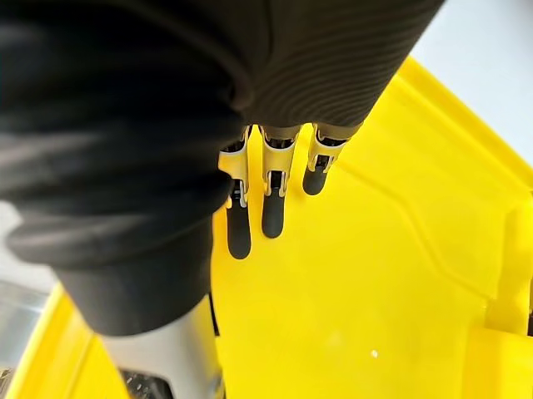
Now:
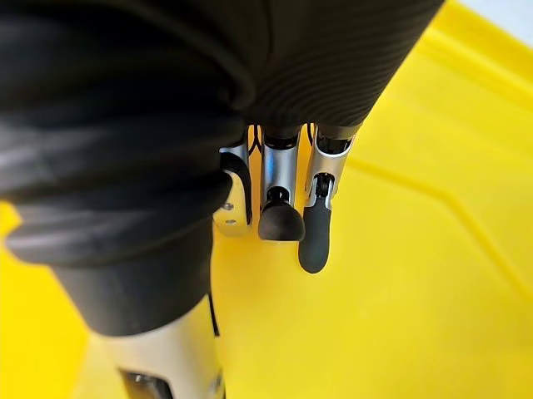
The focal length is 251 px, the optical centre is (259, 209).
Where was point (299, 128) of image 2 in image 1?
on the gripper
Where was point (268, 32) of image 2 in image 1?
on the gripper
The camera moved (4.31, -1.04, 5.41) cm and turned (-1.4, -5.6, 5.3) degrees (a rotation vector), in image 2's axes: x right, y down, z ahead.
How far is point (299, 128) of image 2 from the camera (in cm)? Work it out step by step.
Match in image 1: it moves with the camera, so can't triangulate
Depth ~ 10.9 cm
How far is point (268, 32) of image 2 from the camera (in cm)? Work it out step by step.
Match in image 1: it moves with the camera, so can't triangulate
Depth ~ 4.7 cm
